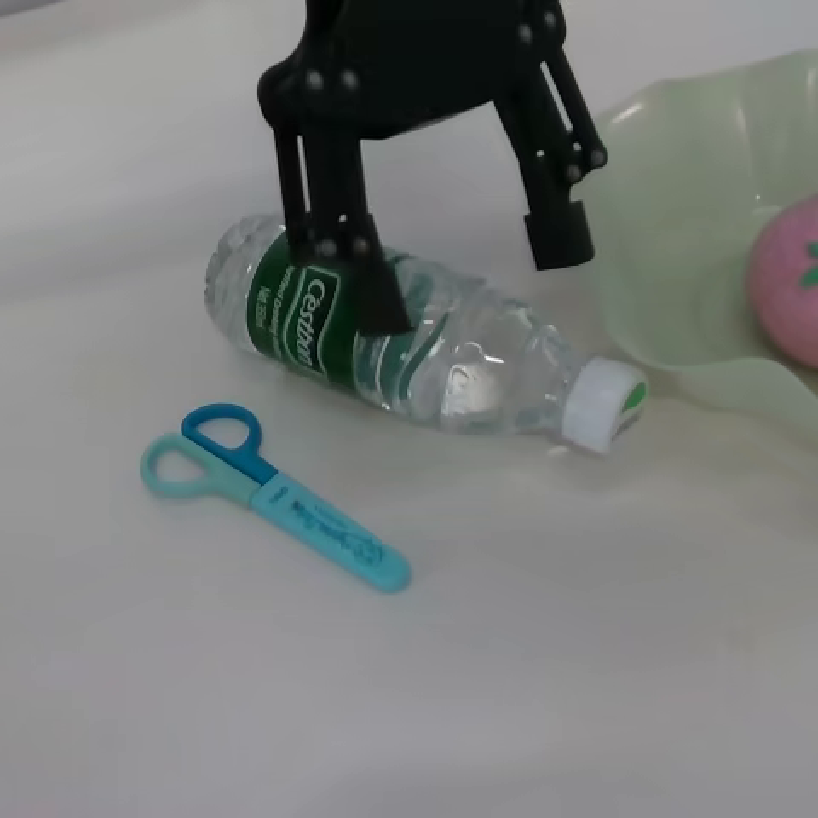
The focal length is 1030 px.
Turning the picture 90 degrees clockwise into portrait, which half would hold the scissors, the bottom or top?
(1) bottom (2) top
-> 2
Explaining to a person looking back at the camera: is the scissors on their right or left relative to the white cap at (607,392)?
(1) left (2) right
-> 2
If the bottle at (479,367) tows the white cap at (607,392) behind it, which way is the pair heading in the image, left or right?
(1) right (2) left
-> 2
